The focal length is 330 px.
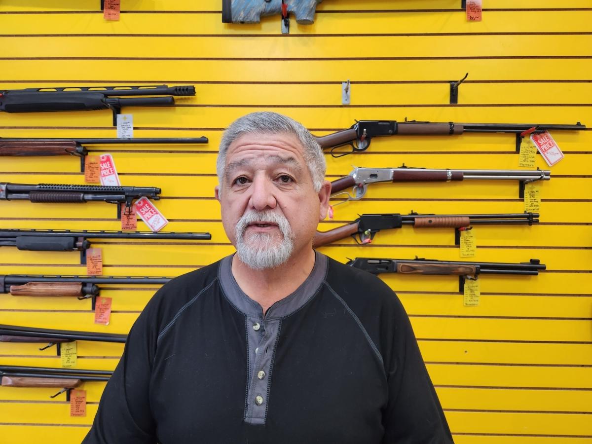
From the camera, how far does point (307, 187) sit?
123 cm

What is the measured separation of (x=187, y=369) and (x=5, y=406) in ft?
7.63

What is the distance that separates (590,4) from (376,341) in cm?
284

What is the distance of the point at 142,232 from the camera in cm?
234

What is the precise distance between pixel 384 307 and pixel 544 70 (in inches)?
88.2

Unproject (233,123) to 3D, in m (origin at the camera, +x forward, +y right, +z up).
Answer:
(1.28, -0.24, 0.38)

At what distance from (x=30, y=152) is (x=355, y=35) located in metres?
2.43

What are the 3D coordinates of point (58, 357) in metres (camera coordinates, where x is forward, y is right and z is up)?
(2.42, -1.73, -0.99)

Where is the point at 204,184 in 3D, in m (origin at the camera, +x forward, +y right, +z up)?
(2.38, -0.65, 0.27)

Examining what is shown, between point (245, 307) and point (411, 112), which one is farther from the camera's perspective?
point (411, 112)

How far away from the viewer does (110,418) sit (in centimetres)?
118

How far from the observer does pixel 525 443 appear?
2.36 metres

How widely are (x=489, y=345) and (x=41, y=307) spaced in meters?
3.22

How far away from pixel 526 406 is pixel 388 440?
1859mm

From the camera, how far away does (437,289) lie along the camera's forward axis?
2.36 meters

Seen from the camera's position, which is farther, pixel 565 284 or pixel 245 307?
pixel 565 284

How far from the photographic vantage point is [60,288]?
7.48 feet

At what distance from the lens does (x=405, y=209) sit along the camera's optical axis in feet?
7.73

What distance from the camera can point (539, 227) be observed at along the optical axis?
235cm

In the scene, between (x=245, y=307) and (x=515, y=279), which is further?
(x=515, y=279)

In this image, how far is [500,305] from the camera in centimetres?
236
